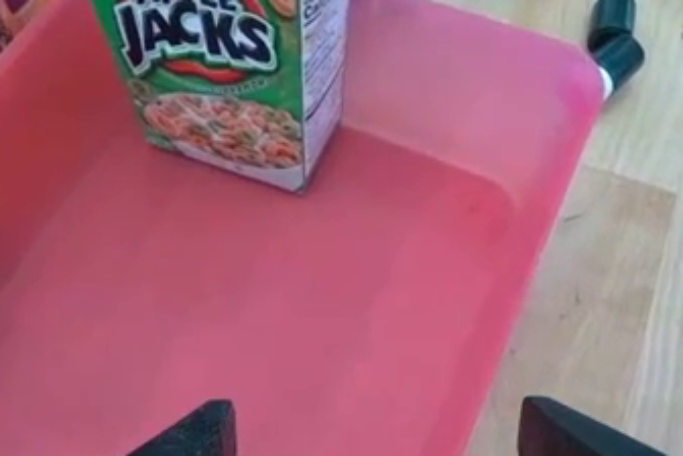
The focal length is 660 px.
How far ahead of your fingertips is the pinkish-red tray located at (165, 320), counting only the way the gripper faces?
13.3 cm
So is the pinkish-red tray located at (165, 320) left of the fingers, or right of them?
left
